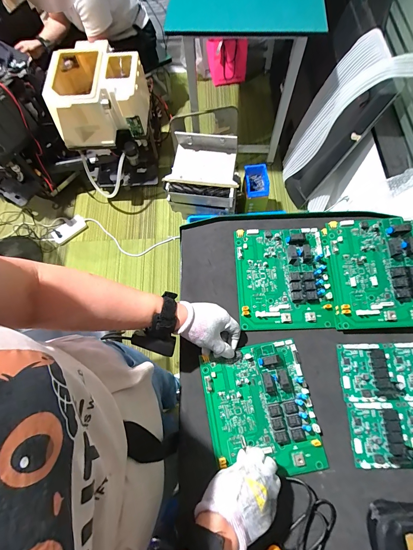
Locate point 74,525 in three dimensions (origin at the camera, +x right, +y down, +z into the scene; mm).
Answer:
(-87, 166, 181)

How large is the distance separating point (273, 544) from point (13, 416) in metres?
0.431

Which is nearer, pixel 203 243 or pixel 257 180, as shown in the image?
pixel 203 243

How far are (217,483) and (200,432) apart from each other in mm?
99

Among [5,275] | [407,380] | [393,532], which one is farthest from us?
[407,380]

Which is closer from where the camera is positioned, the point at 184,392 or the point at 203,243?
the point at 184,392

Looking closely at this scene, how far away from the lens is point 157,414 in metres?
0.390

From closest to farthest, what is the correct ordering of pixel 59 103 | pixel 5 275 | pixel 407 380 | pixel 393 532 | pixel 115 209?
pixel 5 275
pixel 393 532
pixel 407 380
pixel 59 103
pixel 115 209

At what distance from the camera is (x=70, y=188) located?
1.628 meters

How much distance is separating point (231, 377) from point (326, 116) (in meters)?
1.219

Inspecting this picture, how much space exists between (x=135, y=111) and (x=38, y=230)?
2.848ft

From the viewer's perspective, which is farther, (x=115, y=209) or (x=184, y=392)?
(x=115, y=209)

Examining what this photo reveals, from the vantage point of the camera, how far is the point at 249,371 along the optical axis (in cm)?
47.6

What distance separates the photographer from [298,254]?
0.533 meters

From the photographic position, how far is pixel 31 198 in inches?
62.39

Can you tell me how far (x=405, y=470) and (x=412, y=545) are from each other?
3.59 inches

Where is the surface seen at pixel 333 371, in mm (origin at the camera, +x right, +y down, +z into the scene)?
(220, 168, 474)

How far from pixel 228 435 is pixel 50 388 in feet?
1.112

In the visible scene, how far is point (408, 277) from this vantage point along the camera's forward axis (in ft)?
1.575

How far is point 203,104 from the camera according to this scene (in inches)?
72.72

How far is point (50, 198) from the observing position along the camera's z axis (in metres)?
1.634

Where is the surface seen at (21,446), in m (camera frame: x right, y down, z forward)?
(-0.114, 0.106, 0.168)

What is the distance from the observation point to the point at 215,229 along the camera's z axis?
56.5 cm
